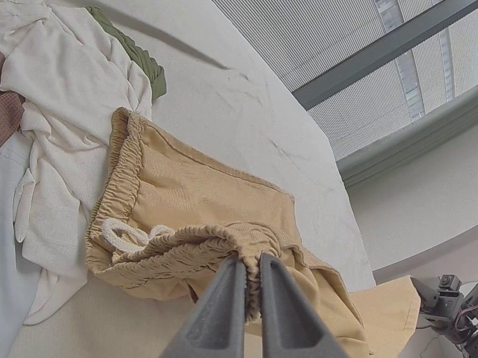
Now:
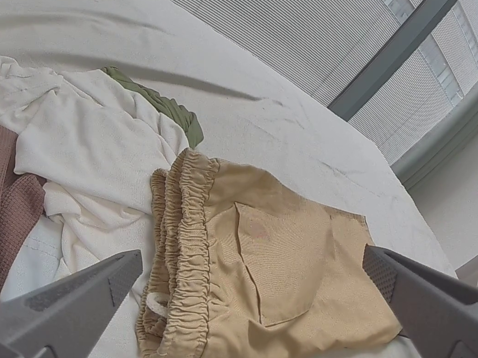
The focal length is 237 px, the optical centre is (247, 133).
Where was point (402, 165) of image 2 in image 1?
[348, 162]
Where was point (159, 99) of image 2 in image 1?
[133, 48]
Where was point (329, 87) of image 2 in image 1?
[300, 74]
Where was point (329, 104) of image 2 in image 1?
[295, 90]
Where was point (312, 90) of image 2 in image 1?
[283, 72]
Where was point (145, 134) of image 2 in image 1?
[115, 77]
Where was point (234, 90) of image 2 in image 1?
[205, 55]
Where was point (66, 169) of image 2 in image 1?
[44, 93]
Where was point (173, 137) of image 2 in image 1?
[140, 85]
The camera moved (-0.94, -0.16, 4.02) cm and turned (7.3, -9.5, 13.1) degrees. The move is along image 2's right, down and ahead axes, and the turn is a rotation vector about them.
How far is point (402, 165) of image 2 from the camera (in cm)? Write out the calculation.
Same point in image 1: (348, 162)
Lens distortion: too large to triangulate
Depth ≈ 158.4 cm
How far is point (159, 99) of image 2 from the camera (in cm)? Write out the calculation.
Same point in image 1: (133, 48)
Lens distortion: too large to triangulate
Depth ≈ 30.6 cm
